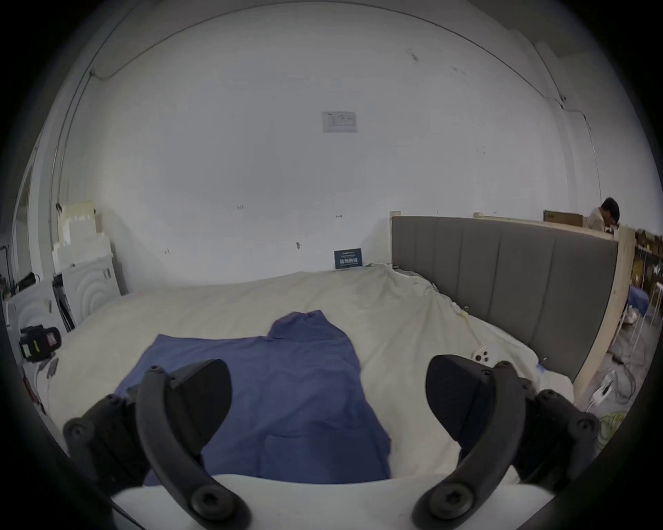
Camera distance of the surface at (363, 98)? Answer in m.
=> 1.018 m
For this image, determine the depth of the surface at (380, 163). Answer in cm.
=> 115.0 cm
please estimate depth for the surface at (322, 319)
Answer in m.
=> 0.604 m
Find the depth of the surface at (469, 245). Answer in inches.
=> 20.0 in
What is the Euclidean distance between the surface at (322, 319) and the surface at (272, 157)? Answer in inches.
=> 39.9 in
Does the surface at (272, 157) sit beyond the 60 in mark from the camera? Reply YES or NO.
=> NO
